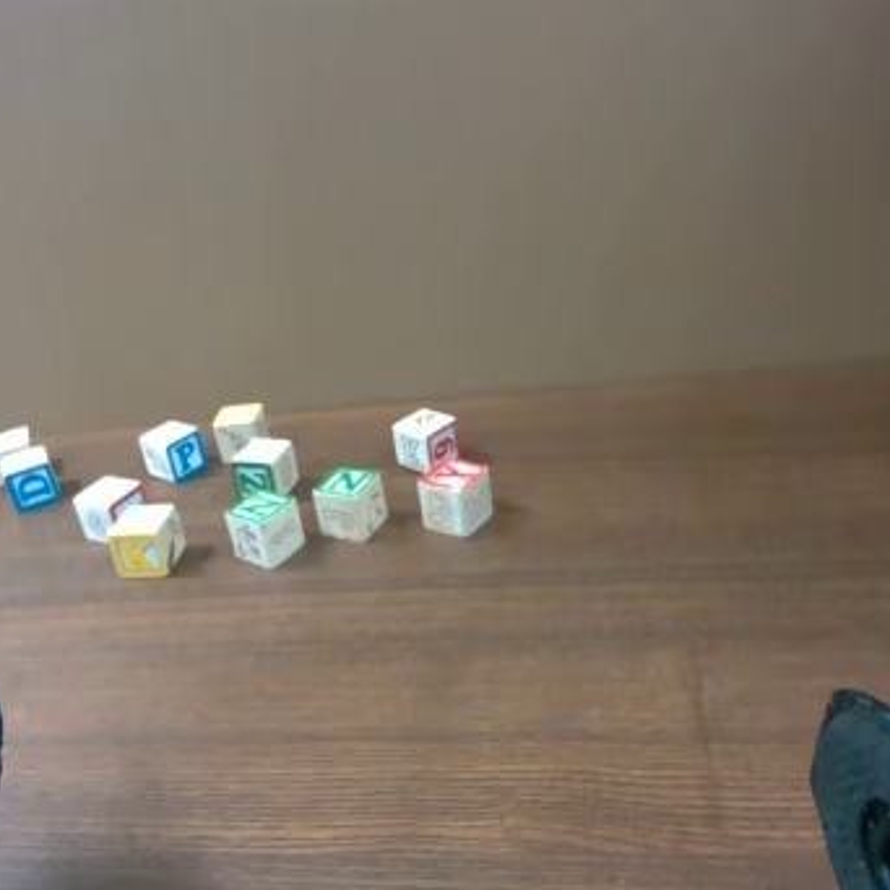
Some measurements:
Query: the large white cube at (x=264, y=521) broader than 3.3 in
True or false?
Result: False.
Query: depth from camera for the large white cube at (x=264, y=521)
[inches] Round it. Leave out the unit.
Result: 18
